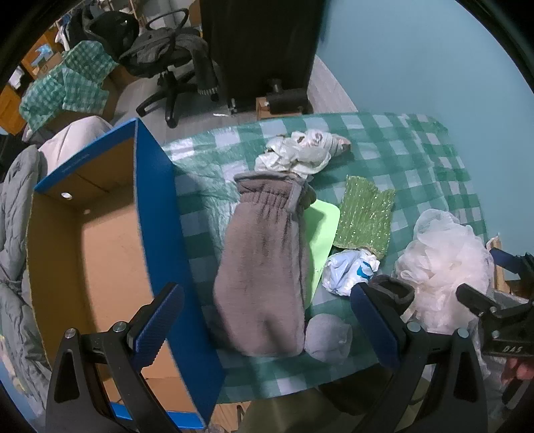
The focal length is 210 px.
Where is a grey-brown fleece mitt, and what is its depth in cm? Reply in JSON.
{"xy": [262, 275], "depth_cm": 20.0}
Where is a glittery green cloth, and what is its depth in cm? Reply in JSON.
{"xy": [364, 226], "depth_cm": 22.4}
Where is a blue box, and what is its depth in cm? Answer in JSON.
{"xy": [106, 245], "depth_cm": 24.1}
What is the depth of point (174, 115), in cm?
113.6
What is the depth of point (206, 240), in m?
0.25
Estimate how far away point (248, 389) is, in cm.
20.4
